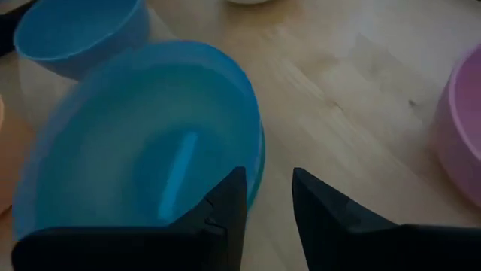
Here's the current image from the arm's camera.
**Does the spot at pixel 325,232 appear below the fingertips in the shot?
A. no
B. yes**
B

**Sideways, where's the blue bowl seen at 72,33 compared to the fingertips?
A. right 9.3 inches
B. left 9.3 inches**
B

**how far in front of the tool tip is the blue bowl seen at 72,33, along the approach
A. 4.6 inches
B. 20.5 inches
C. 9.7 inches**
C

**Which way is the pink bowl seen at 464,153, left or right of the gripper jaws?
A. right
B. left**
A

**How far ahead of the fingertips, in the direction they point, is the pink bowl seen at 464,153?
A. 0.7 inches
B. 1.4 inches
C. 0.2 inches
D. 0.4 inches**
B

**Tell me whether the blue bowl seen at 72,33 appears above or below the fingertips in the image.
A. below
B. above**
B

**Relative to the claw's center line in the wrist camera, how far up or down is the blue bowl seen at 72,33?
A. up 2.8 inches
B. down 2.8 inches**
A

